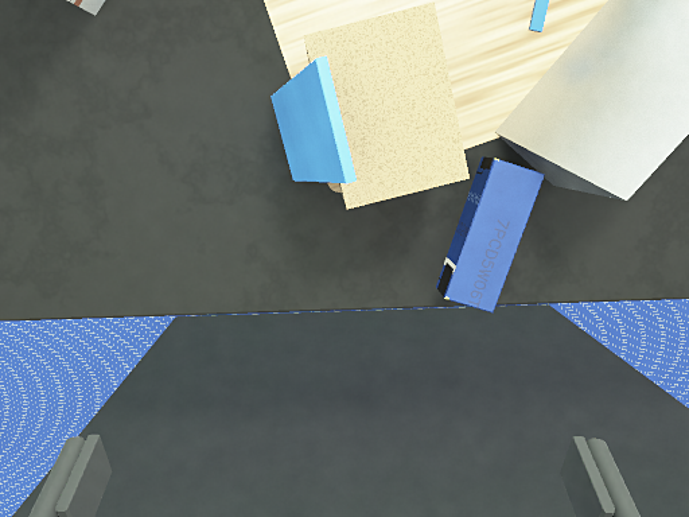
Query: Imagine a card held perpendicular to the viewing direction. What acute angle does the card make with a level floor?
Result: ~12 deg
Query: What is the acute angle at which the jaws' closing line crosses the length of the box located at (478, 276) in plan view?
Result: ~73 deg
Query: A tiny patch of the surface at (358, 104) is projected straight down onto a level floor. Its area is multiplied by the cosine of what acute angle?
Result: ~0 deg
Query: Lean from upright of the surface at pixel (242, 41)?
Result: ~90 deg
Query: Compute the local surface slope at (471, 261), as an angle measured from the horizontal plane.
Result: ~0 deg
